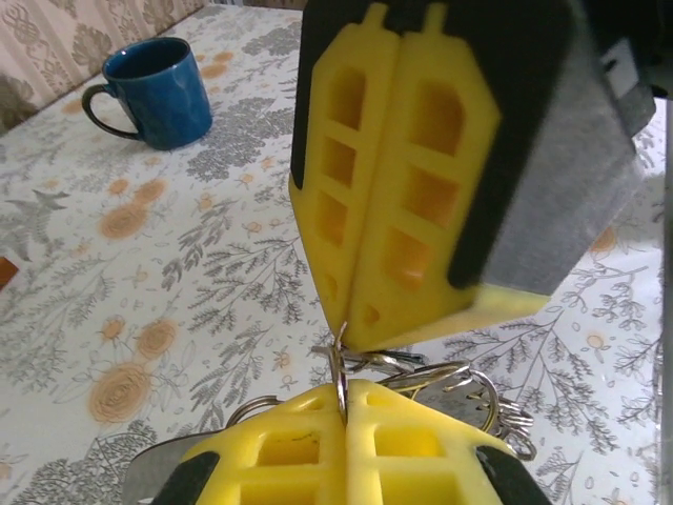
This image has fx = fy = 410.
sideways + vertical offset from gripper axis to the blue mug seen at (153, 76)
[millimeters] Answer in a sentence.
To line the gripper up with the blue mug seen at (153, 76) in its own frame, it should move 177 mm left and 55 mm up.
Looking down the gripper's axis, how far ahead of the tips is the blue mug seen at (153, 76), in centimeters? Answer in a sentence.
To be level with the blue mug seen at (153, 76), the gripper must still advance 34.1 cm.
